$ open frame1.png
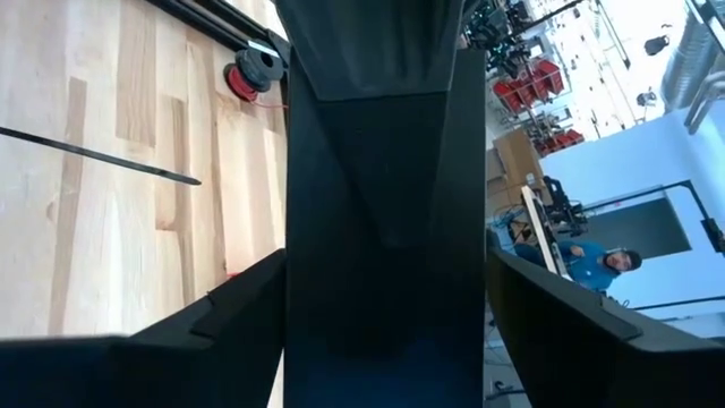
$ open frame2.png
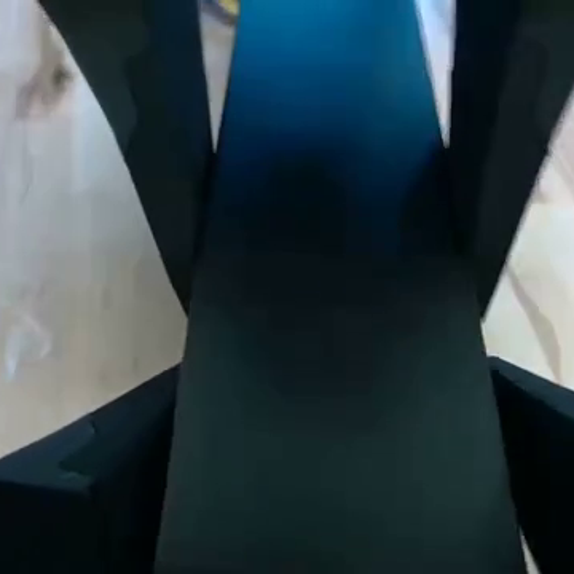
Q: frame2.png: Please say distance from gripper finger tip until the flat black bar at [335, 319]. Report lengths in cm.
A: 3.0cm
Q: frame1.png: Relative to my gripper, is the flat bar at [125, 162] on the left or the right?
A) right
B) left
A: B) left
